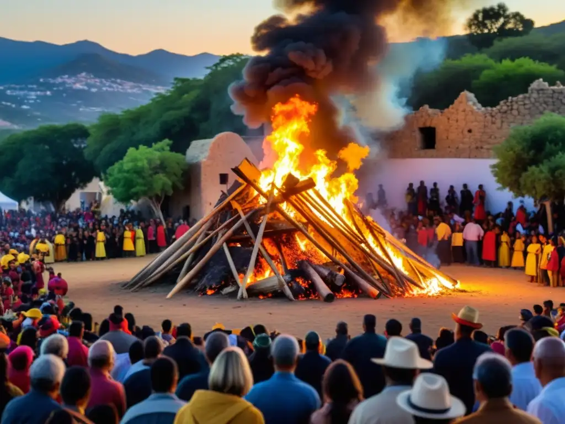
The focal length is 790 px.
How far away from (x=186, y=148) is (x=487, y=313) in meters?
28.3

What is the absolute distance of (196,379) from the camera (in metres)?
5.91

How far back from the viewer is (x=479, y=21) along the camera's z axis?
58562 millimetres

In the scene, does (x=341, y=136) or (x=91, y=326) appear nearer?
(x=91, y=326)

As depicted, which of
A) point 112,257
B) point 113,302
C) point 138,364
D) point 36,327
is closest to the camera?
point 138,364

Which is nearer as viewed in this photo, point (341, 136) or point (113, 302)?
point (113, 302)

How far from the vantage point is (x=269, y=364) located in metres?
6.43

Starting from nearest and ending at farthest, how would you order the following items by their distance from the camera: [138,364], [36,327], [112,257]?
[138,364] < [36,327] < [112,257]

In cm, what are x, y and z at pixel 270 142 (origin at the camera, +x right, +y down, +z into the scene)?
(-32, -179, 2036)

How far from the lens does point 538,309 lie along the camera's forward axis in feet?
34.0

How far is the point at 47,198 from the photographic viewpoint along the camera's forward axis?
46.5 m

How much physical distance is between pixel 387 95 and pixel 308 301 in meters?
14.6

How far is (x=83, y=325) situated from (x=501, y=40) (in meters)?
53.9

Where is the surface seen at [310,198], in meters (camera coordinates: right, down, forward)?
(0.64, -0.31, 18.27)

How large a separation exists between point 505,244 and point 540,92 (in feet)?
27.1

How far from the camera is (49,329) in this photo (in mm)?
8203

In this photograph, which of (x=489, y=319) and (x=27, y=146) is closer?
(x=489, y=319)

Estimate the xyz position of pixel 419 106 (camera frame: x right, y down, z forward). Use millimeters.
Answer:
(7463, -5751, 43156)

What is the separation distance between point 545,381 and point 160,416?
97.2 inches

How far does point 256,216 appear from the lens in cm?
1797

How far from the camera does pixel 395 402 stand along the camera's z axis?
434 cm

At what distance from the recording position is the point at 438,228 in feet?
75.4

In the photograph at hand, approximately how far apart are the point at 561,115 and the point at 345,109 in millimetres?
7514
